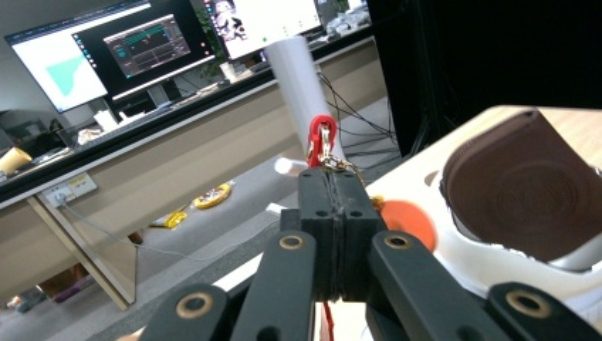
Taking pixel (518, 142) as the reference, pixel (396, 179) is farther away by 28cm.
In this photo, of pixel (124, 141) and pixel (139, 148), the more distant one is pixel (139, 148).
The nearer to the camera, of pixel (104, 296) and pixel (381, 41), is pixel (381, 41).
Pixel (449, 260) appears at a camera distance of 24cm.
